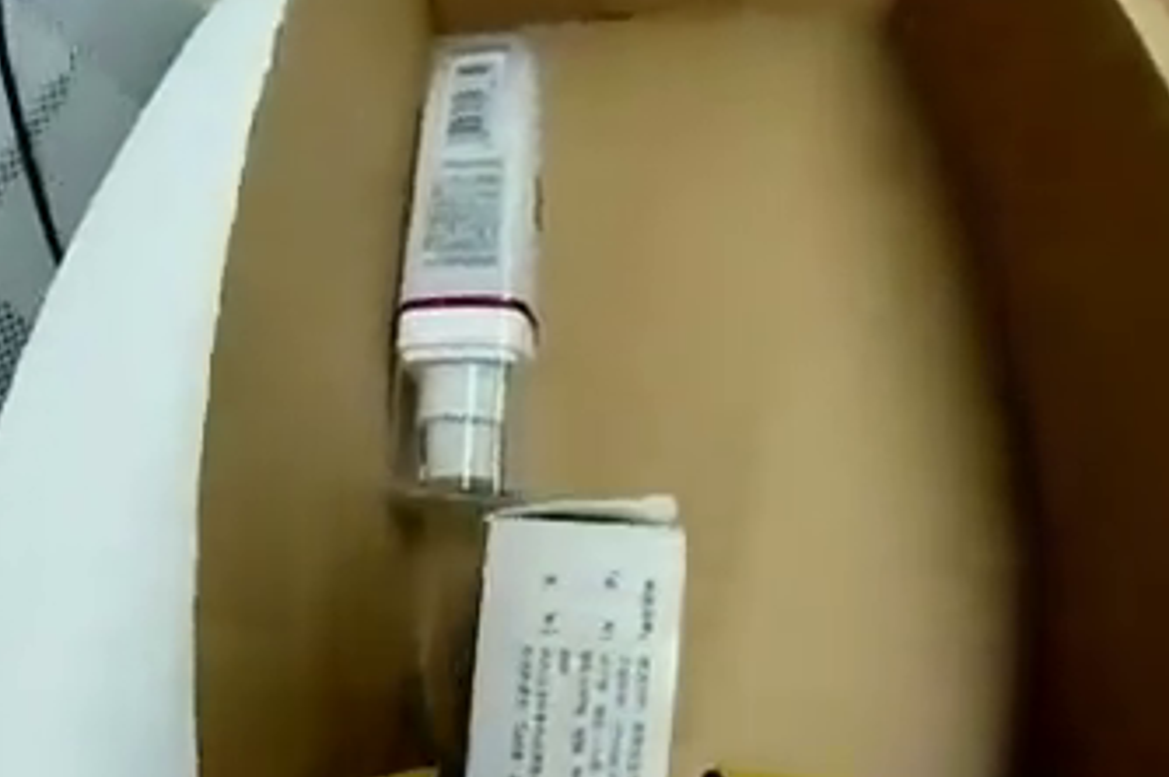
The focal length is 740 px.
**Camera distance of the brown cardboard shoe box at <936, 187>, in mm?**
Approximately 173 millimetres

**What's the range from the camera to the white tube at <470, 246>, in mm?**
Approximately 147 millimetres

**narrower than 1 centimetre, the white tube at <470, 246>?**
No

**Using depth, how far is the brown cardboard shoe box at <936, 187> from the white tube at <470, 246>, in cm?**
Approximately 12 centimetres

